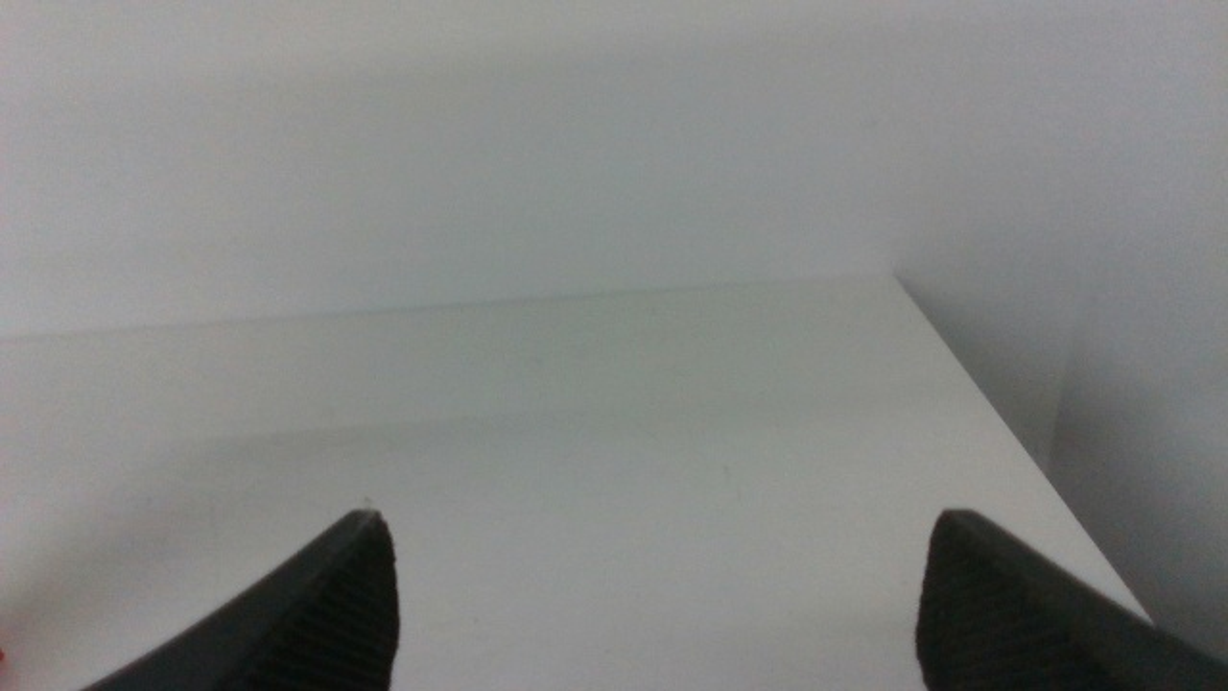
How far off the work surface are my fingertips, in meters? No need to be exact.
0.18
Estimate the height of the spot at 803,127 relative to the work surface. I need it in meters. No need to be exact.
0.12
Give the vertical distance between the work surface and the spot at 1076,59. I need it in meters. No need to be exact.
0.15
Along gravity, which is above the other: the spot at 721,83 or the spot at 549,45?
spot at 549,45
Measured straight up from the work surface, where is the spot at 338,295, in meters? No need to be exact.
0.02
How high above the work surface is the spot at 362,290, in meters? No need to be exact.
0.02
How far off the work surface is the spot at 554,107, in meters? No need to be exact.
0.14
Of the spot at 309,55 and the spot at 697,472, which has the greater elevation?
spot at 309,55
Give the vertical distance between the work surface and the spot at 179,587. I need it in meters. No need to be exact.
0.00
